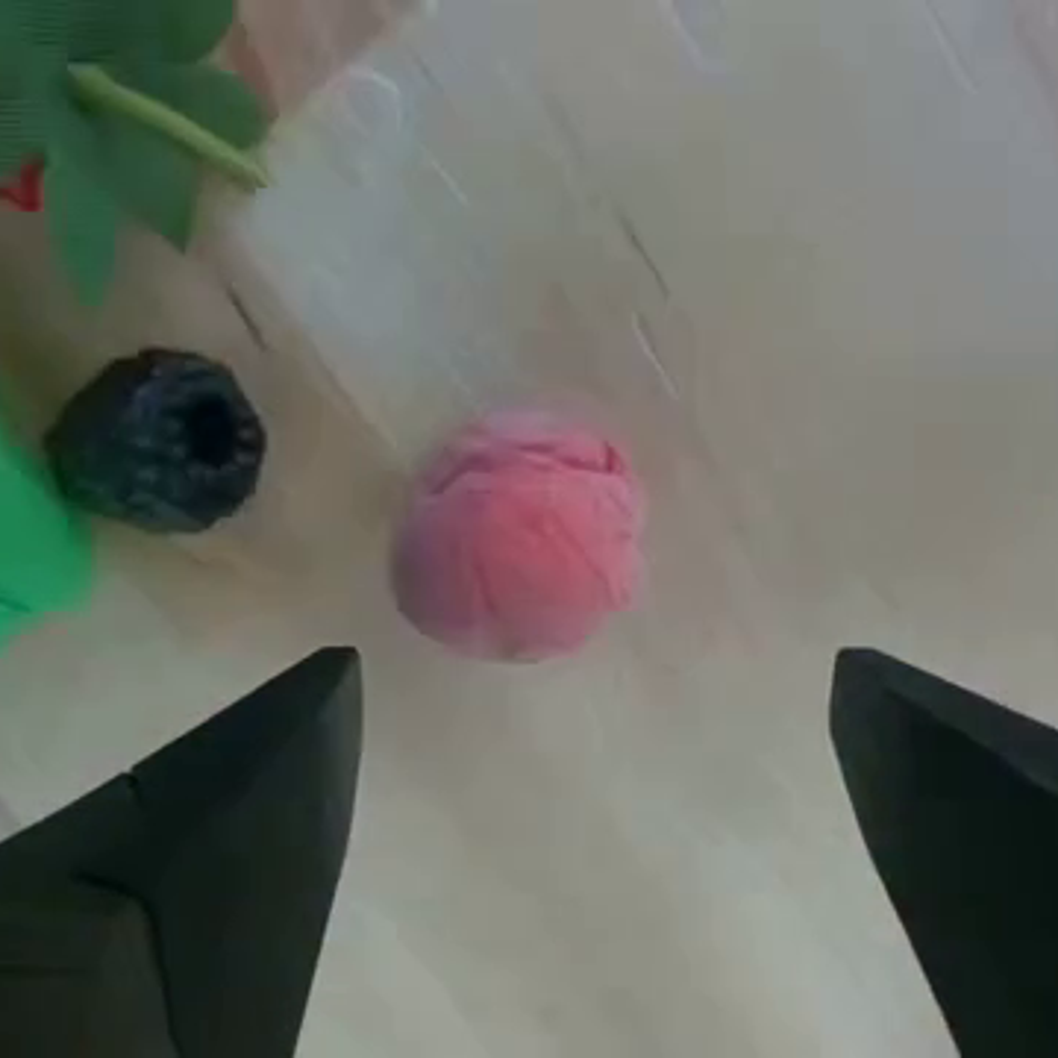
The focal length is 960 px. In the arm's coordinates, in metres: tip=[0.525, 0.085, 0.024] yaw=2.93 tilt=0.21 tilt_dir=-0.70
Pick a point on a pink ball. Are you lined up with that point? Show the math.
Pink ball: at (521, 530)
Spot straight below the gripper: (642, 622)
Error right in the image ~ -0.011 m
Error up in the image ~ 0.019 m
Image right, in the arm's axes = (cos(yaw), sin(yaw)) = (cos(2.93), sin(2.93)) = (-0.978, 0.210)
Image up, in the arm's axes = (-sin(yaw), cos(yaw)) = (-0.210, -0.978)
Move = error right * image right + error up * image up = -0.011 * (-0.978, 0.210) + 0.019 * (-0.210, -0.978) = (0.007, -0.021) m
New position = tip + move = (0.525, 0.085) + (0.007, -0.021) = (0.532, 0.064) m
Length of the move = sqrt(0.007**2 + (-0.021)**2) = 0.022 m
Lined up (within 0.02 m)? 0.022 >= 0.02, so no
